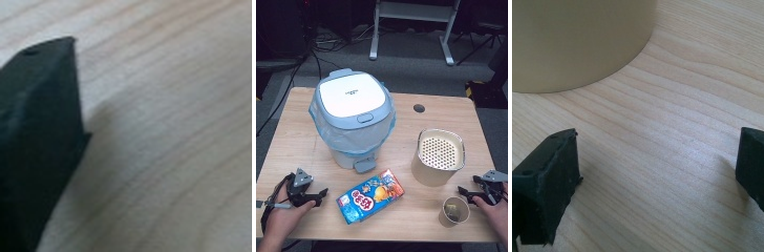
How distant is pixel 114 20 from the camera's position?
0.388ft

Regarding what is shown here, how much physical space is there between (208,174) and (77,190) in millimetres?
28

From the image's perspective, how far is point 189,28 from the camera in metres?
0.114

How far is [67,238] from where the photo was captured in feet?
0.331

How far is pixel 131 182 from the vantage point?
103 millimetres

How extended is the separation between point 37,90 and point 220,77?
0.158ft

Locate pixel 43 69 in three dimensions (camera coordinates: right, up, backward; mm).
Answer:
(-14, 10, -83)

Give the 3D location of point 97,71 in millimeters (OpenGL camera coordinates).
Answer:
(-7, 13, -114)

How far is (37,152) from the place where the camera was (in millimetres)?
78

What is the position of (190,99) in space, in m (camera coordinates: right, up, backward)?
(0.015, 0.006, -0.108)

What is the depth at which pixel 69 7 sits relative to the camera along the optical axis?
0.399 ft

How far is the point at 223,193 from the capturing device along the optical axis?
0.099 m

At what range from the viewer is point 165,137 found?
10.5 cm

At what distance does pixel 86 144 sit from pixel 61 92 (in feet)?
0.073

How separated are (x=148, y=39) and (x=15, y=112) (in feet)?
0.171

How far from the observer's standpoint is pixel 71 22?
12.0cm
